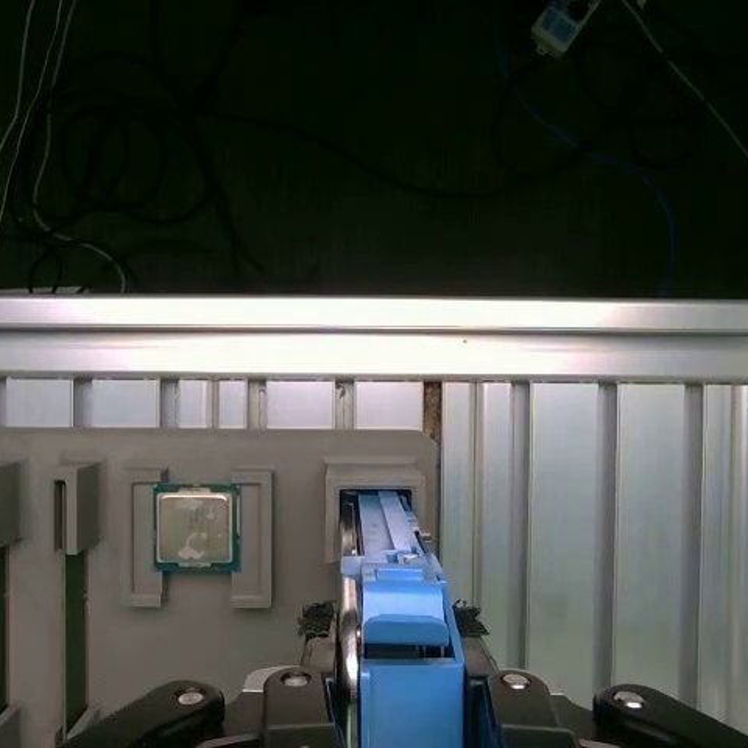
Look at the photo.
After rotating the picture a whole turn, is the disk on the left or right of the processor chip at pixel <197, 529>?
right
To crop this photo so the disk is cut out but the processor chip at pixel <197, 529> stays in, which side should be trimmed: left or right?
right
